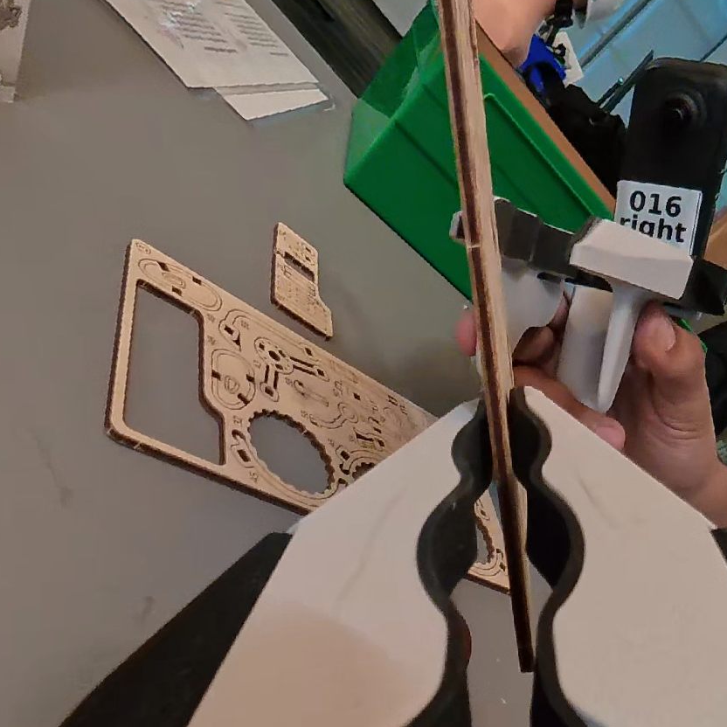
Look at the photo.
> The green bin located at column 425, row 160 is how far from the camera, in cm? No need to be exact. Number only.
45
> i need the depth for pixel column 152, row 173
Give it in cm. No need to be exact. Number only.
30
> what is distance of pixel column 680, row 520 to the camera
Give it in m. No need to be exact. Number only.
0.09
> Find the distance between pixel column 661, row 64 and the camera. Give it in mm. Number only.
299
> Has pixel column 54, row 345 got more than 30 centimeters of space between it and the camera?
Nope.
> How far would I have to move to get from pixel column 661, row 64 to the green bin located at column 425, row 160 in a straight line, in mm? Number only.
173
